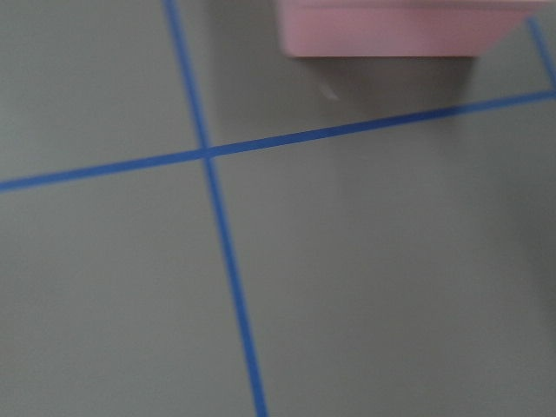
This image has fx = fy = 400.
> Report the depth value at point (223, 279). Reply in plain English.
Approximately 36.9 centimetres.
> How far is point (50, 40) from where the picture was taken? Reply in plain English.
Somewhere near 40.1 centimetres.
> Measure point (165, 135) to point (4, 222), straight line. Reply in plain English.
approx 16.2 centimetres
